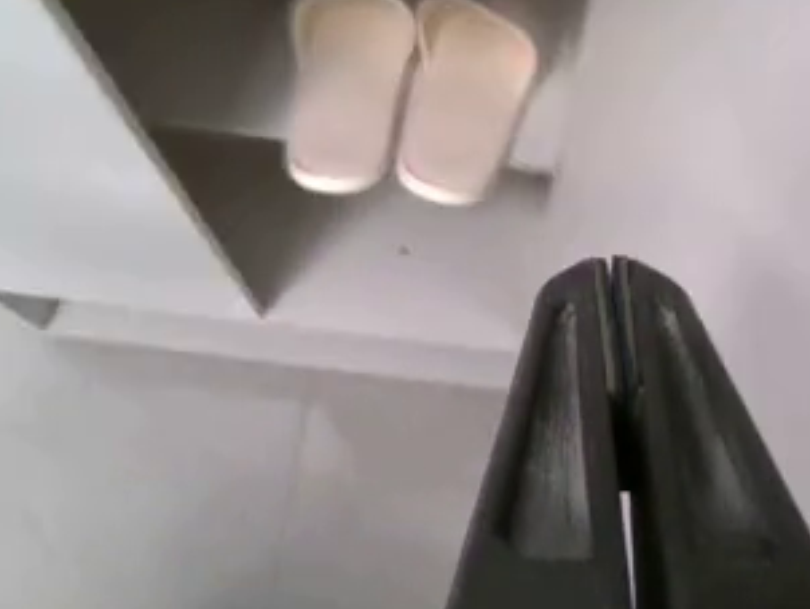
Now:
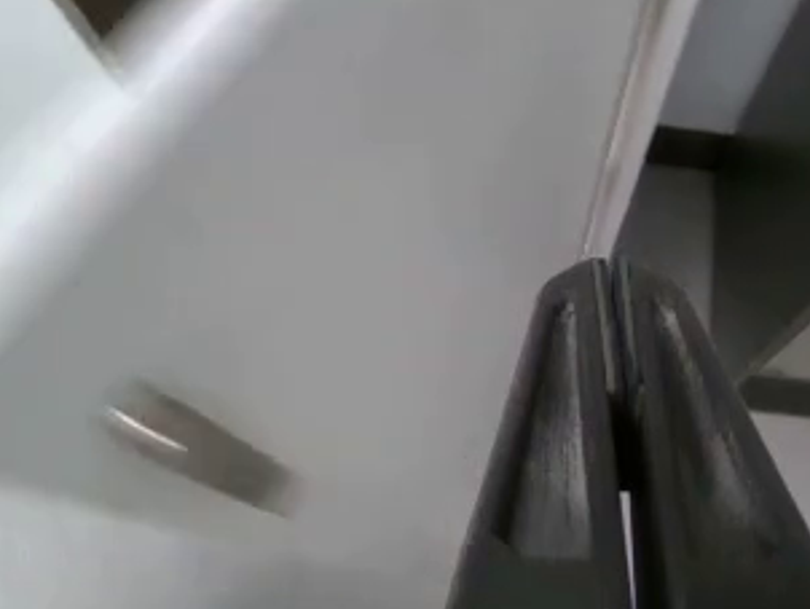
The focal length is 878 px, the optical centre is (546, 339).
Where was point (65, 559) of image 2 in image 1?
[42, 566]
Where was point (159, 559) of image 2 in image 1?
[137, 565]
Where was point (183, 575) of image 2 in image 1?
[161, 581]
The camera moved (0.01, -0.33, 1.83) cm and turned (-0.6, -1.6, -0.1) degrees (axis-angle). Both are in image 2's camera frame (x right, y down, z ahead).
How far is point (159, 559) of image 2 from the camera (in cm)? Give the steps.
Match in image 1: (137, 565)
Lens distortion: small
With the camera's turn undone = (137, 565) rotated by (0.6, 1.6, 0.1) degrees = (167, 552)
Disparity in x = 167 − 159 = 8 px, too small to triangulate
Estimated depth ≈ 95.2 cm
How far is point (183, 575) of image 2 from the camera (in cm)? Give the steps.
Match in image 1: (161, 581)
Lens distortion: small
With the camera's turn undone = (161, 581) rotated by (0.6, 1.6, 0.1) degrees = (191, 568)
Disparity in x = 191 − 183 = 8 px, too small to triangulate
Estimated depth ≈ 94.7 cm
